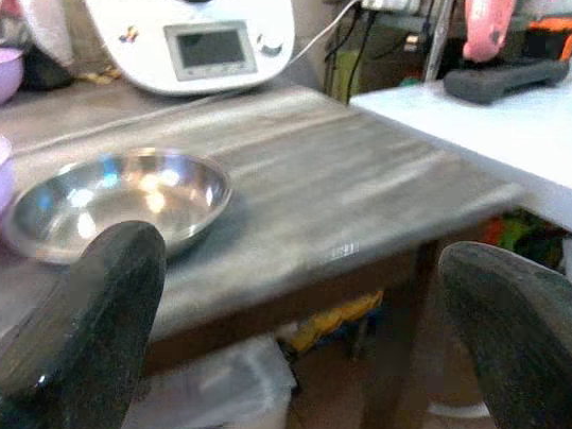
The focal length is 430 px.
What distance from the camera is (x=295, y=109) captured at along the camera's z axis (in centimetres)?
57.8

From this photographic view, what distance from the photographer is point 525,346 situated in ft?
0.235

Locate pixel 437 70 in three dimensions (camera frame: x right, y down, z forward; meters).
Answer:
(0.250, -0.237, 0.720)

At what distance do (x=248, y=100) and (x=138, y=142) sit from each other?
194 mm

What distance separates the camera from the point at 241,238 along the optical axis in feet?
1.048

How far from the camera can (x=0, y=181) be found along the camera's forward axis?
0.282m

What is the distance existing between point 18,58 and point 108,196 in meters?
0.398

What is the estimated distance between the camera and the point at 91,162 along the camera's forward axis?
357 millimetres

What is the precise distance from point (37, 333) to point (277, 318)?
0.878ft

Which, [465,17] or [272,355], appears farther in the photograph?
[272,355]

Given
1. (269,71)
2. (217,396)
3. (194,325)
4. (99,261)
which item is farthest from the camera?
(217,396)

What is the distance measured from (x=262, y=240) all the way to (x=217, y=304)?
6.3cm

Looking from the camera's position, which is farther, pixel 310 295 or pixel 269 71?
pixel 269 71

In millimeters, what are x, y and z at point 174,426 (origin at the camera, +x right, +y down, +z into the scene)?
(-180, 342, 687)

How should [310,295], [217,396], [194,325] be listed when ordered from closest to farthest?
[194,325] < [310,295] < [217,396]

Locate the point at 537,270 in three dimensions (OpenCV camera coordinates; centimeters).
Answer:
(4.5, 1.0, 7.9)

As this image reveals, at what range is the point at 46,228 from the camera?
0.304 meters

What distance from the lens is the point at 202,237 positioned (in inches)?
12.31

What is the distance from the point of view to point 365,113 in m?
0.617

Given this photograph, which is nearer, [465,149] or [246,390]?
[465,149]

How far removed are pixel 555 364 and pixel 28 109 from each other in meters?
0.677

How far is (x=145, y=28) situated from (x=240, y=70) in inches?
5.44

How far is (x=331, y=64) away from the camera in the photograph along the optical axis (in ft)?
3.128
